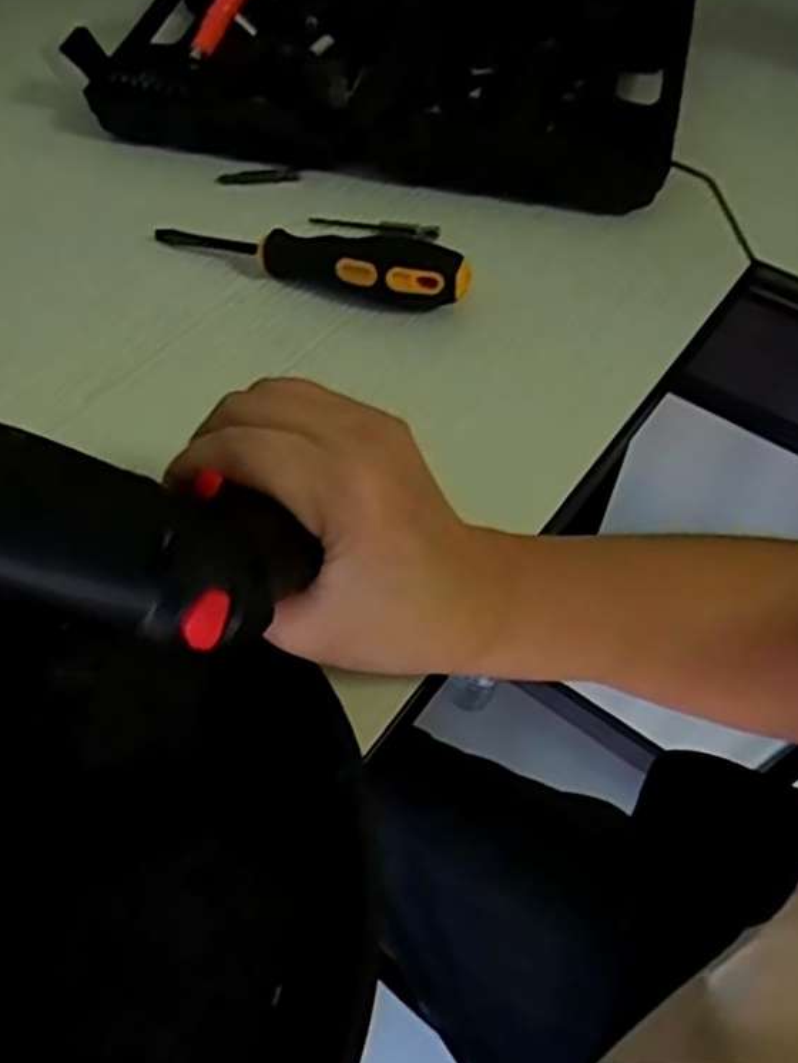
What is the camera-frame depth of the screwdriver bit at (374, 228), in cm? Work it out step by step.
Opposite edges: (308, 220), (440, 233)
Physical span across the line of sight ≈ 7.2 cm
Span in pixels = √((440 - 308)² + (233 - 220)²) = 133 px
Focal length ≈ 890 px
Distance from the camera = focal length · physical span / span in pixels = 890 · 7.2 / 133 = 48.2 cm
